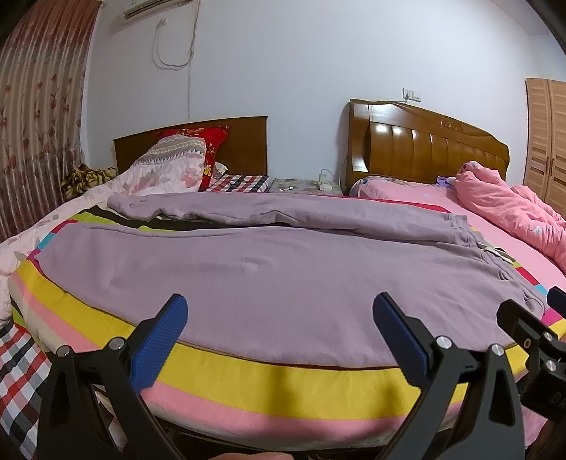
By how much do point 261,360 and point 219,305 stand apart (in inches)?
3.15

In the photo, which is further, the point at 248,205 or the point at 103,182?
the point at 103,182

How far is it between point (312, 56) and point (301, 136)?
0.682 m

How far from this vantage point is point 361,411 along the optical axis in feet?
0.365

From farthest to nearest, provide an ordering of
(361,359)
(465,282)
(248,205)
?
(248,205) → (465,282) → (361,359)

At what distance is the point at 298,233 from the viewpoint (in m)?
0.364

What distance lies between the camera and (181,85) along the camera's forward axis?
147.2cm

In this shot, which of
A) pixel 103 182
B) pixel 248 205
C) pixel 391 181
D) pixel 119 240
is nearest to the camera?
pixel 119 240

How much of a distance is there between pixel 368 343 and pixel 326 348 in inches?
1.54

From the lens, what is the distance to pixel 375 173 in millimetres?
1489

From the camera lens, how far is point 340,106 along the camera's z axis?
1.494 meters

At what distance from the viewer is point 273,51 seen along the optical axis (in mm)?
1346

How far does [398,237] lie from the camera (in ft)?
1.183

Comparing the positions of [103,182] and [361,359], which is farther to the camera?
[103,182]

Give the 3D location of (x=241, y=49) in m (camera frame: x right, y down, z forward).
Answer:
(-0.324, -1.431, 1.342)

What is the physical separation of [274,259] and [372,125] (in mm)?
1519

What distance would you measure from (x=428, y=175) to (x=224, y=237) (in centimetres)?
170.9

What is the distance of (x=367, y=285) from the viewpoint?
249mm

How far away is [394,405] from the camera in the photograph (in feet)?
0.362

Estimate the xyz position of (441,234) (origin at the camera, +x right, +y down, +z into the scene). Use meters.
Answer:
(0.296, 0.006, 0.346)

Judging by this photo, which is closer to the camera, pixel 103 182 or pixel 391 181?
pixel 391 181

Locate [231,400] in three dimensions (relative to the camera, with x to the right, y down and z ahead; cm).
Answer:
(-3.6, 12.0, 12.3)

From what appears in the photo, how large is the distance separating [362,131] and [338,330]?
5.220ft
